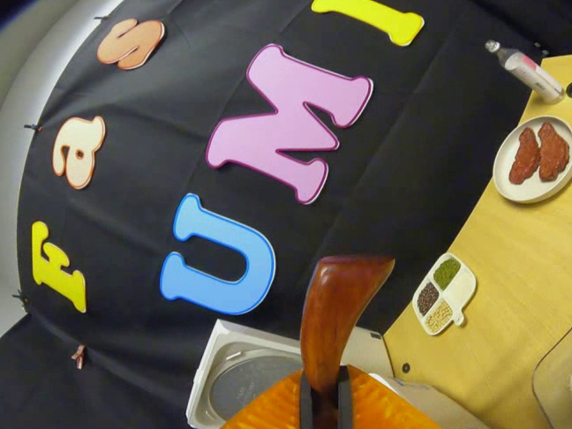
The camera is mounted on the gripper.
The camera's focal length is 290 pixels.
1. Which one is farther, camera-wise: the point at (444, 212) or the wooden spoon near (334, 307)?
the point at (444, 212)
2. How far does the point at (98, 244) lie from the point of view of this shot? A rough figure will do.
73 centimetres
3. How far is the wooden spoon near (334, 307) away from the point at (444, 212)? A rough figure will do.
65 centimetres
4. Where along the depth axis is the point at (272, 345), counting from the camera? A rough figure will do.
35 centimetres
